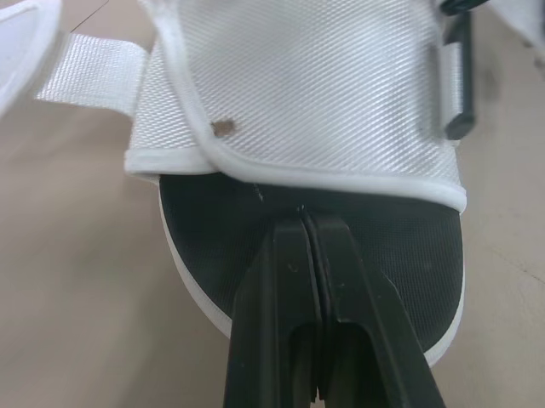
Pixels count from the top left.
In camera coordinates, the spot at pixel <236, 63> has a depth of 9 centimetres.
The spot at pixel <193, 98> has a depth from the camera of 9 centimetres.
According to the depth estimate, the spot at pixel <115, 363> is 10 centimetres from the camera.
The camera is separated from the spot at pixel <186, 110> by 9 centimetres.
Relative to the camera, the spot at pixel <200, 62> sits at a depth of 10 centimetres.
